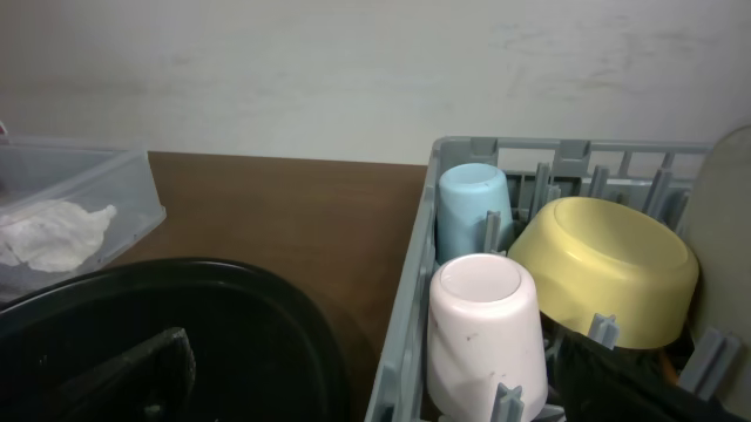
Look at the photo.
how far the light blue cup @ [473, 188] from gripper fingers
24.3 centimeters.
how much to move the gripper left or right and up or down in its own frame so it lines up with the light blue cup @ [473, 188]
Right 8.3 centimeters, then down 4.4 centimeters.
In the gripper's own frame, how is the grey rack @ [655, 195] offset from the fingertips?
Right 28.2 centimeters, then down 7.2 centimeters, then forward 28.1 centimeters.
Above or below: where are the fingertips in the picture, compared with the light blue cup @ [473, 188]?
Below.
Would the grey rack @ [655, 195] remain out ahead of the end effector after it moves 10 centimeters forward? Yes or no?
Yes.
